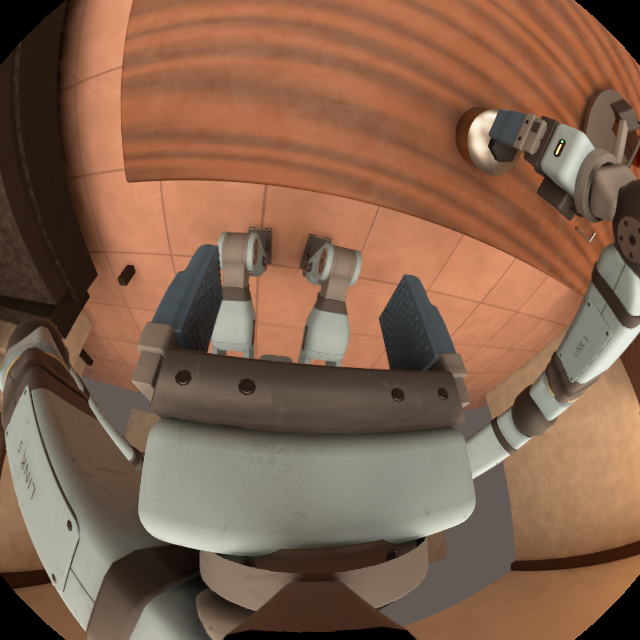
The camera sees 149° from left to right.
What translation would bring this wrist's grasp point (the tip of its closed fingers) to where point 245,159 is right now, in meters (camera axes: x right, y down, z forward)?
(-0.094, -0.196, 0.141)

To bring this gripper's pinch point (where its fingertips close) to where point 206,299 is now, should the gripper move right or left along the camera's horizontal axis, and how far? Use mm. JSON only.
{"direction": "left", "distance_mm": 45}

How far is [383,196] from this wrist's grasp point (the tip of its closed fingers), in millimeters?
269

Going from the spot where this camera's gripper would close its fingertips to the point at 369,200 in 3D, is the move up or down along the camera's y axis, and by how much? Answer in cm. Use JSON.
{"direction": "up", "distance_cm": 15.6}

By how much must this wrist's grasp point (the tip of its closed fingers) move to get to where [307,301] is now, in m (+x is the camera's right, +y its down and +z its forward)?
(-0.076, -0.102, 1.473)

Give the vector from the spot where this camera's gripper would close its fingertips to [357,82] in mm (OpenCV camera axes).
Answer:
(50, -265, 64)

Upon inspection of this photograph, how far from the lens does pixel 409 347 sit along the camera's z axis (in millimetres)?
112

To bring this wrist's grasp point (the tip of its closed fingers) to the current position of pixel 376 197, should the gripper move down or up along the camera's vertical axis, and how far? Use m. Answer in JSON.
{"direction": "up", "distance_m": 0.160}

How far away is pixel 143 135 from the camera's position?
0.693ft

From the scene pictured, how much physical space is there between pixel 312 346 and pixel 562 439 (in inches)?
136.69

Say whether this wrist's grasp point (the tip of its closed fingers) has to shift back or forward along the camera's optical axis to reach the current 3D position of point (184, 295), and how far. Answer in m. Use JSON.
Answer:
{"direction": "back", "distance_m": 0.047}

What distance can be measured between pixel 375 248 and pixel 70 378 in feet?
4.431

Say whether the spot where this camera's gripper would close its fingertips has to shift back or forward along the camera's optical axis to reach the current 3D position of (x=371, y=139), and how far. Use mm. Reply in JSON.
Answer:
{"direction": "forward", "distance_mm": 125}

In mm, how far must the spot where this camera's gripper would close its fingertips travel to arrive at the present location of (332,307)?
657

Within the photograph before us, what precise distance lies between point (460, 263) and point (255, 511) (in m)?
1.653

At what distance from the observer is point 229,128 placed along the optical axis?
0.233 metres

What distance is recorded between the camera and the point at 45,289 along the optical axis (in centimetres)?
63.8

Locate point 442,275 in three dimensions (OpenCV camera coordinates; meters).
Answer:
(0.793, -0.288, 1.444)

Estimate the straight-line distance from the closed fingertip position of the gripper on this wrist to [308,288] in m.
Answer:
1.397

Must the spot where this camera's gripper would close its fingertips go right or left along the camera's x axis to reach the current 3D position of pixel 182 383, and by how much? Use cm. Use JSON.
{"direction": "left", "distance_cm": 3.0}
